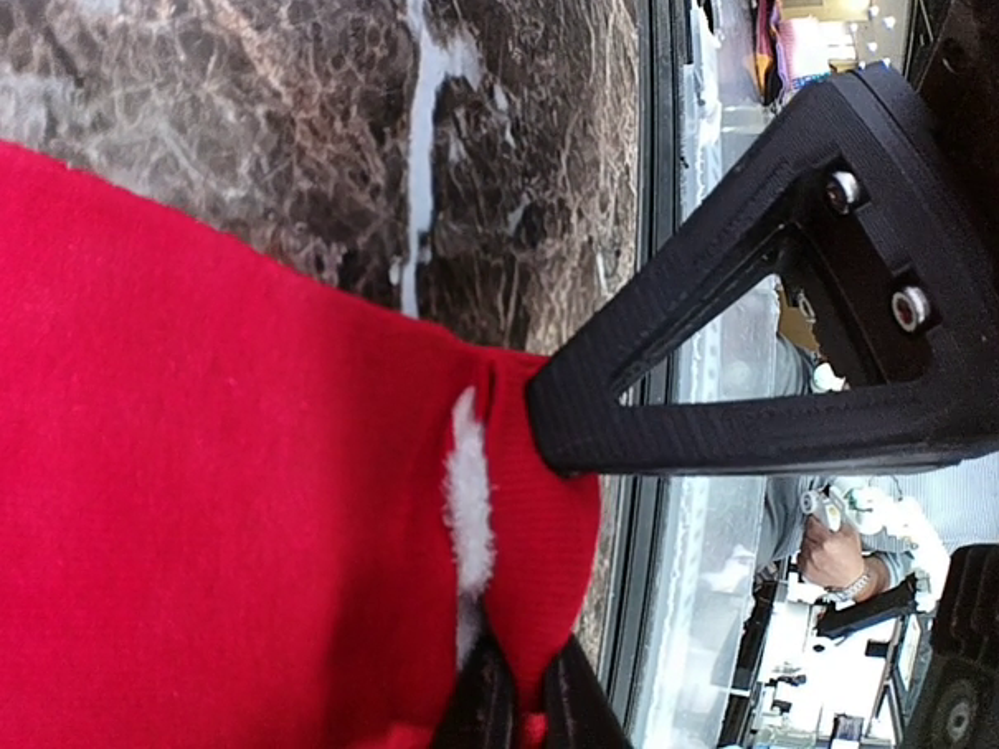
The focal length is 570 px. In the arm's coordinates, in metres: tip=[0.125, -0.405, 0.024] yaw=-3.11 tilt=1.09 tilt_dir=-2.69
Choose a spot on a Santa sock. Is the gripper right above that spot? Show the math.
Santa sock: at (273, 489)
Where the gripper would land: (501, 643)
Gap right in the picture ≈ -0.043 m
Gap up in the picture ≈ 0.040 m
Picture right, in the arm's axes = (cos(yaw), sin(yaw)) = (cos(-3.11), sin(-3.11)) = (-1.000, -0.032)
Picture up, in the arm's axes = (-sin(yaw), cos(yaw)) = (0.032, -1.000)
Move = gap right × picture right + gap up × picture up = -0.043 × (-1.000, -0.032) + 0.040 × (0.032, -1.000) = (0.044, -0.039) m
New position = tip + move = (0.125, -0.405) + (0.044, -0.039) = (0.169, -0.444) m
Length of the move = √(0.044² + (-0.039)²) = 0.059 m
Lined up (within 0.02 m)? 0.059 ≥ 0.02, so no
